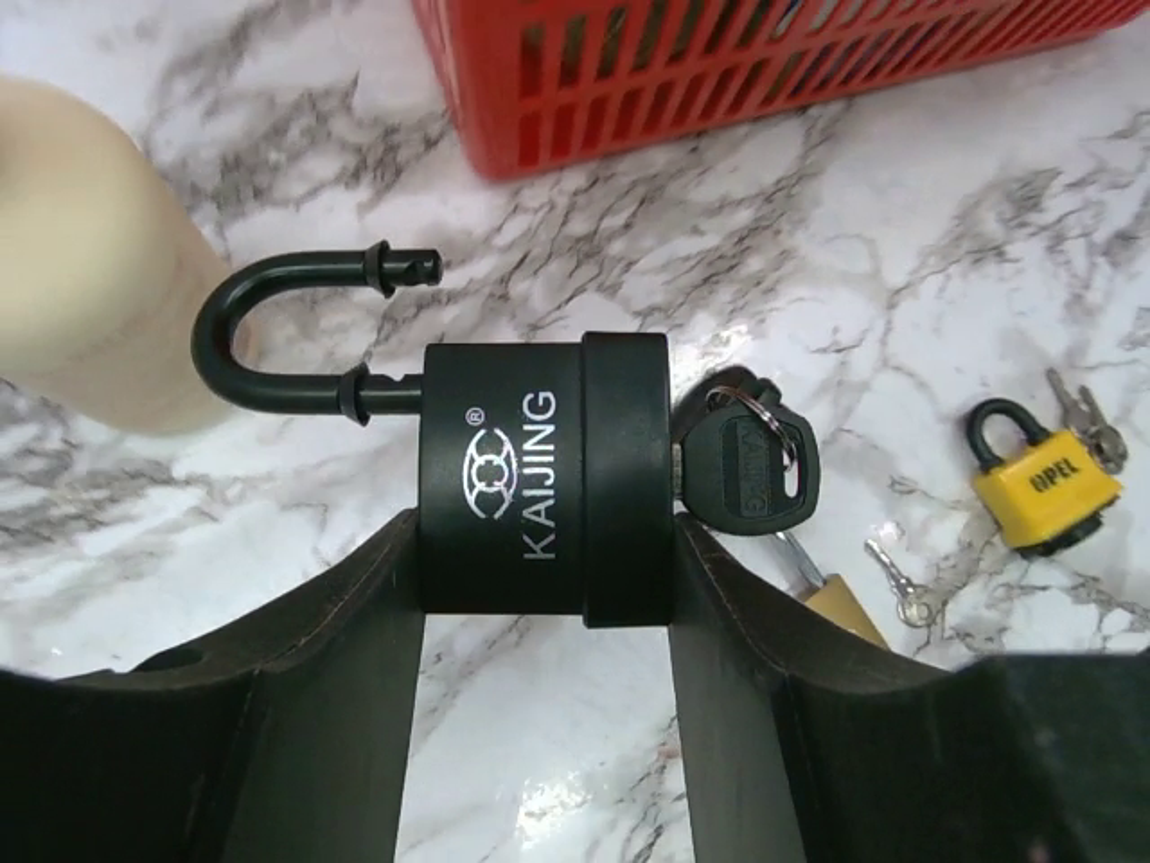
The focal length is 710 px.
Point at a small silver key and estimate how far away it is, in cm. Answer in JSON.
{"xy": [917, 610], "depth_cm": 30.8}
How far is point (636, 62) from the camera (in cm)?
25.9
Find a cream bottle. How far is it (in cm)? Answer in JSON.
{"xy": [110, 270], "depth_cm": 18.3}
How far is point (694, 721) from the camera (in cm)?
11.6
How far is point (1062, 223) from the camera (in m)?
0.36
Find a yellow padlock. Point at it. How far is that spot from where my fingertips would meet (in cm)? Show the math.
Where the fingertips would meet: pixel (549, 529), depth ≈ 14.9 cm
Yellow padlock: pixel (1048, 495), depth ≈ 29.8 cm
Forward = object depth - fingertip depth = 29.8 - 14.9 = 14.9 cm
Right of the fingertips ≈ 20.7 cm
Down from the fingertips ≈ 0.5 cm
Distance = √(forward² + right² + down²) = √(14.9² + 20.7² + 0.5²) = 25.5 cm
